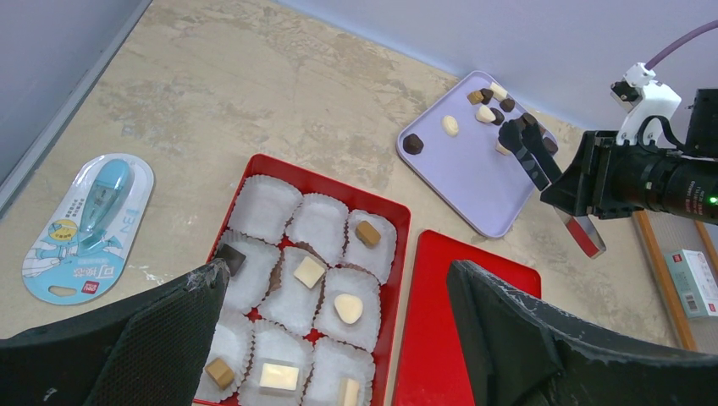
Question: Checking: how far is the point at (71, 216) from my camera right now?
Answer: around 14.2 in

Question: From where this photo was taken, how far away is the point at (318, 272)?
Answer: around 16.2 in

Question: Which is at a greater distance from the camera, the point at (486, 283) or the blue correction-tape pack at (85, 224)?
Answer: the blue correction-tape pack at (85, 224)

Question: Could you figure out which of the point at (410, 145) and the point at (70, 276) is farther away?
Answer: the point at (410, 145)

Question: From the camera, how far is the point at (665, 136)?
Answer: around 15.9 in

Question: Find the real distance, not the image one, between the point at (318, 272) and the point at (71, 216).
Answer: around 10.1 in

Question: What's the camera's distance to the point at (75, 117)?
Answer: around 16.1 in

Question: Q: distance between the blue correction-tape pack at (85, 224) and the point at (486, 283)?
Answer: around 15.6 in

